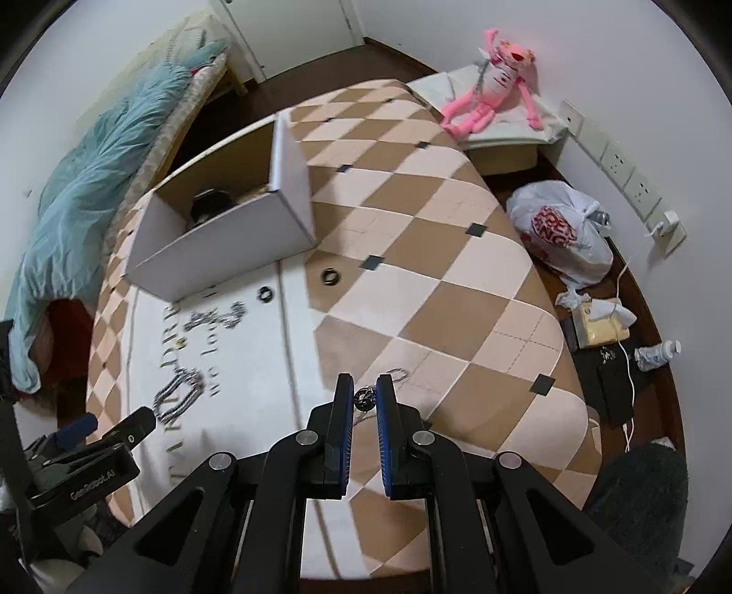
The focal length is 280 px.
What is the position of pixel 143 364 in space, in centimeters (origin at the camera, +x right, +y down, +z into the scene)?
(-24.0, 5.8, 23.4)

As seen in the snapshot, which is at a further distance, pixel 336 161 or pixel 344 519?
pixel 336 161

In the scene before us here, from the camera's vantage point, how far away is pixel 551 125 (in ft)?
1.612

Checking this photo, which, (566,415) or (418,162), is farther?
(418,162)

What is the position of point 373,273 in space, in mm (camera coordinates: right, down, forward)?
(7, -27, 204)

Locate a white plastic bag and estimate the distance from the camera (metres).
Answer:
[558,233], 0.452 metres

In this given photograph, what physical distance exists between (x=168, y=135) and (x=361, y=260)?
3.070ft

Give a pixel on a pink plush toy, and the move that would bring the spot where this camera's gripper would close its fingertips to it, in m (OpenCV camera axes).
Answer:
(490, 87), offset (0.341, -0.643, 0.398)

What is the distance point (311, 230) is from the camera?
0.726 ft

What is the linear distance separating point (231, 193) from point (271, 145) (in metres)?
0.077

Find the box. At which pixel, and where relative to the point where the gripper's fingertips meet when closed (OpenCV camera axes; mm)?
[220,238], offset (-109, -91, 58)

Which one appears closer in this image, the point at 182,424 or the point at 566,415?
the point at 566,415

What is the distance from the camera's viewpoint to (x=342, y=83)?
123.3 cm

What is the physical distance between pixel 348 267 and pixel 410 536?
19.4 centimetres

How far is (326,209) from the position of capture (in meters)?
0.239

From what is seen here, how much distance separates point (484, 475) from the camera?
0.060 meters

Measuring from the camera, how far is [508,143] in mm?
549

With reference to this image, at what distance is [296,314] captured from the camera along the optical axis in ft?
0.680

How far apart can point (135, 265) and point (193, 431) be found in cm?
16.6

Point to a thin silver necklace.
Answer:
[365, 398]

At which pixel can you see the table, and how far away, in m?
(412, 256), 0.201 m

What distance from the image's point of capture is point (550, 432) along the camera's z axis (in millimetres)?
134
